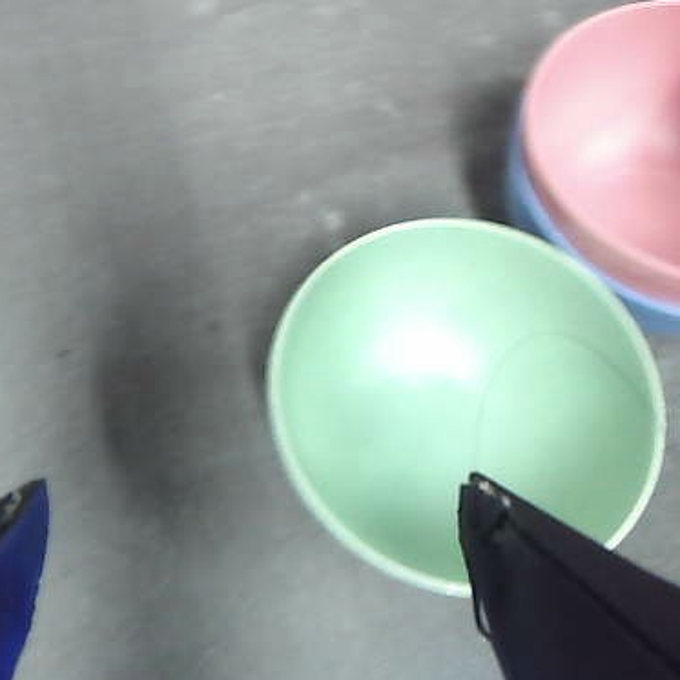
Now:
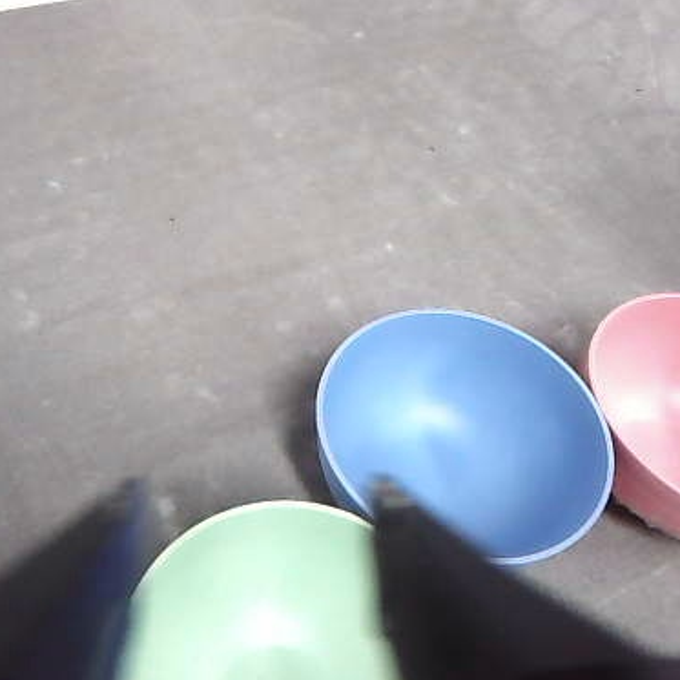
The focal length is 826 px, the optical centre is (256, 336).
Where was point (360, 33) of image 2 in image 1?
out of view
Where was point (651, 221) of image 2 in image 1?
out of view
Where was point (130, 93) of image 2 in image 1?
out of view
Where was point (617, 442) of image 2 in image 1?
out of view
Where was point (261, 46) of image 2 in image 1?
out of view
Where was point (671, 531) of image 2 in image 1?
out of view
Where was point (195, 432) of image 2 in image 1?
[372, 147]
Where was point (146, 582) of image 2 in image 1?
[317, 280]
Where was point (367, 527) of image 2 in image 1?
[561, 259]
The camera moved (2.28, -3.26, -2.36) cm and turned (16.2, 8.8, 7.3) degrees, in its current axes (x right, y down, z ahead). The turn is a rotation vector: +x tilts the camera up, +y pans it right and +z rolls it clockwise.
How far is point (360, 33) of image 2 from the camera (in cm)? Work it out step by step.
Same point in image 1: out of view, so can't triangulate
Estimated depth ~ 78.4 cm
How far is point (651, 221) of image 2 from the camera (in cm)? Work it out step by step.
Same point in image 1: out of view, so can't triangulate
Estimated depth ~ 65.0 cm
